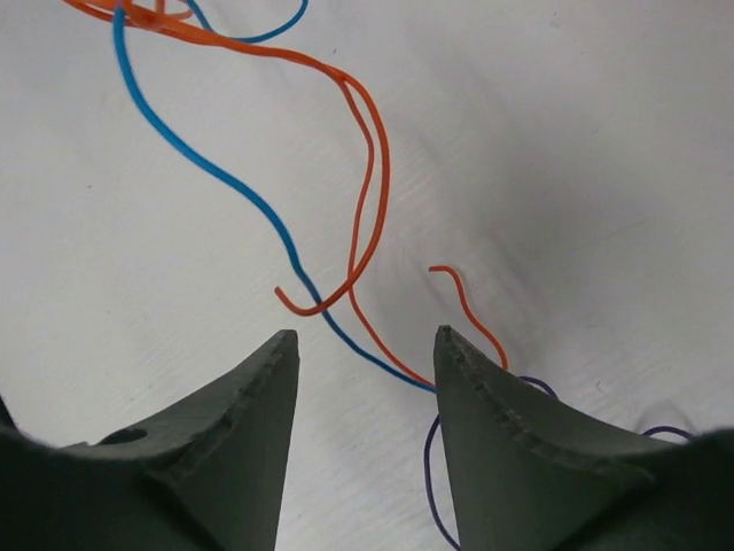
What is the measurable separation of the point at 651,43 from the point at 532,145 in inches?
1.98

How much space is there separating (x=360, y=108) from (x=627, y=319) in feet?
0.416

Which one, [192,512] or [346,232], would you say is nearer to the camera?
[192,512]

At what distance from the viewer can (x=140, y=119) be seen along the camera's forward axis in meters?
0.229

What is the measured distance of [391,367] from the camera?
7.66 inches

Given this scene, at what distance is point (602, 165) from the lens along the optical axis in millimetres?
172

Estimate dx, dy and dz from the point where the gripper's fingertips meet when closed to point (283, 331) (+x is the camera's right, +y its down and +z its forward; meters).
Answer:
(-0.024, -0.003, -0.005)

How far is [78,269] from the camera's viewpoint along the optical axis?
240 millimetres

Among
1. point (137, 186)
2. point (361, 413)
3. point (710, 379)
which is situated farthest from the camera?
point (137, 186)

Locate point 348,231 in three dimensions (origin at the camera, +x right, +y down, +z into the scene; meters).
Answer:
(-0.008, -0.018, 0.200)

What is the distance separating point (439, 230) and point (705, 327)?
96mm

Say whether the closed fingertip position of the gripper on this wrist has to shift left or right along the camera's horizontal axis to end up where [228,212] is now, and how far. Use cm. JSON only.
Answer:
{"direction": "left", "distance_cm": 6.0}

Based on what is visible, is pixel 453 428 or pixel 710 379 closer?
pixel 453 428

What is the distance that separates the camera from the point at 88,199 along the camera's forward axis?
23.8 cm

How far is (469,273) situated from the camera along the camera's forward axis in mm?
185

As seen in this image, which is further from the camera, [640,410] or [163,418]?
[640,410]

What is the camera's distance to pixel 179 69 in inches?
8.77

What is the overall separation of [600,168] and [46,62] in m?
0.261

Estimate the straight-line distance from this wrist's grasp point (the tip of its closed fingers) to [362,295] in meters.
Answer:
0.050

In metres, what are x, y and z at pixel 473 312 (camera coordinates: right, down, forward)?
(0.040, 0.014, 0.185)

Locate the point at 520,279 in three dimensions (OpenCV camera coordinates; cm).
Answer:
(5.6, 0.2, 18.0)

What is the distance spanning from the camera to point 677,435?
0.165 meters

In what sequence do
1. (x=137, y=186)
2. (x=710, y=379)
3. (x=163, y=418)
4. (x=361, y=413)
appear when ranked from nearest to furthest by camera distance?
(x=163, y=418) < (x=710, y=379) < (x=361, y=413) < (x=137, y=186)

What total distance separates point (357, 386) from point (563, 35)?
0.151 meters

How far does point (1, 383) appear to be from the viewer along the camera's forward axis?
254 mm

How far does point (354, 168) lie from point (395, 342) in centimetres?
7.1

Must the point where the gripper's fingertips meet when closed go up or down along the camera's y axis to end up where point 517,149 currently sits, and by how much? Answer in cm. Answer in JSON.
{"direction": "up", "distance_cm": 6.5}
